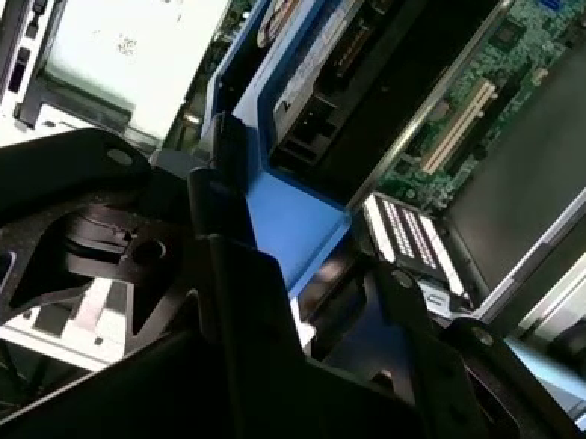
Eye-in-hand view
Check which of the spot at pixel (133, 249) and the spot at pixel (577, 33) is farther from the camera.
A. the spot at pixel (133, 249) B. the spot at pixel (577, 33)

B.

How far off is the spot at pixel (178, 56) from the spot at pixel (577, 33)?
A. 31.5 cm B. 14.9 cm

A.

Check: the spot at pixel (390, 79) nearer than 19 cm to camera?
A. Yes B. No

A.

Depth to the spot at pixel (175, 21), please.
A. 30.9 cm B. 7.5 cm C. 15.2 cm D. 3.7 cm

A.

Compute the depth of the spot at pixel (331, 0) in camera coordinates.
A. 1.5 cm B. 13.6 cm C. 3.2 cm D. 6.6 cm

B.

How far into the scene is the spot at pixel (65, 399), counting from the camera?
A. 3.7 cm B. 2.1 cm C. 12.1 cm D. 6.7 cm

D.

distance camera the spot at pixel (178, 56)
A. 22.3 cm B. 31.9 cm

B.

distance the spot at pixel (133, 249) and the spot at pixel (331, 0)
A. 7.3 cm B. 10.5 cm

A.

